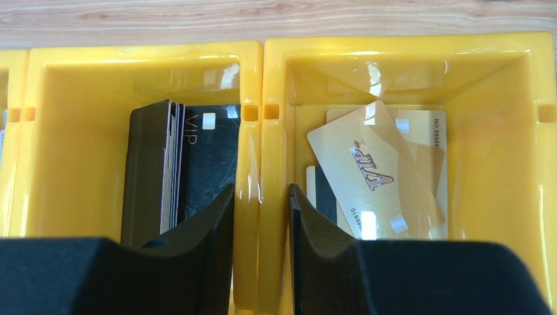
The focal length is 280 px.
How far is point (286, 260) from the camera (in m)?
0.13
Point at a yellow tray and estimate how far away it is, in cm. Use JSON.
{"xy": [480, 77], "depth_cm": 13.8}
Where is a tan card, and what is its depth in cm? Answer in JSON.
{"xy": [379, 186], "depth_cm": 17.6}
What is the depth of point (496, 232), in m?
0.14
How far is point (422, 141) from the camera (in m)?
0.18
